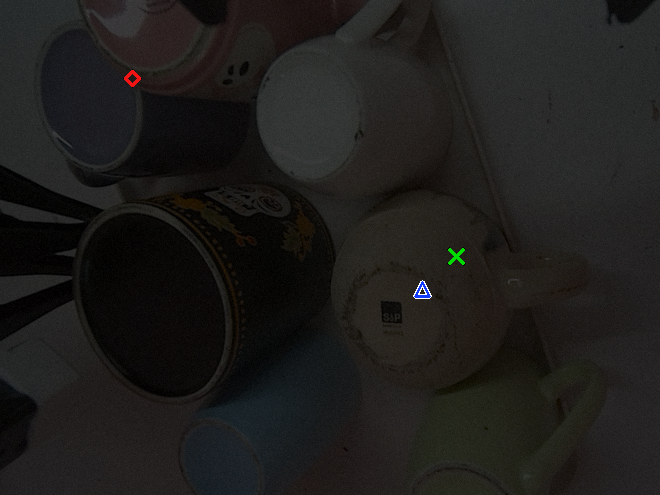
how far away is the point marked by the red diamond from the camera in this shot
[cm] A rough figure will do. Approximately 23 centimetres.
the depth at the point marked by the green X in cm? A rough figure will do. Somewhere near 22 centimetres.
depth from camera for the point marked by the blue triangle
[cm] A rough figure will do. That's 22 centimetres.
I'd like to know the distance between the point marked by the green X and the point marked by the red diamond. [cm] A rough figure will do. That's roughly 16 centimetres.
